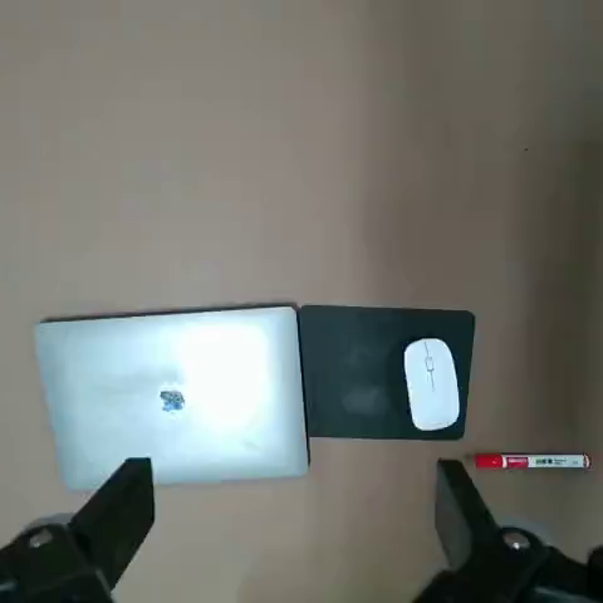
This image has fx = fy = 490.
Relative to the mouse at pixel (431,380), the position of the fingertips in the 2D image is lower.
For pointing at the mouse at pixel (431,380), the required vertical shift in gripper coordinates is down.
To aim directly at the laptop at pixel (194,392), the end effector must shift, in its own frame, down.
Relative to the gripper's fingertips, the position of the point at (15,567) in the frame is lower.
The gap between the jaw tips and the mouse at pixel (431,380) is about 43 centimeters.
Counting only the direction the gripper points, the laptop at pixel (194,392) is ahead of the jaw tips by 41 centimeters.
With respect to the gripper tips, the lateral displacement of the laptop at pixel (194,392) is 15 centimeters to the left.
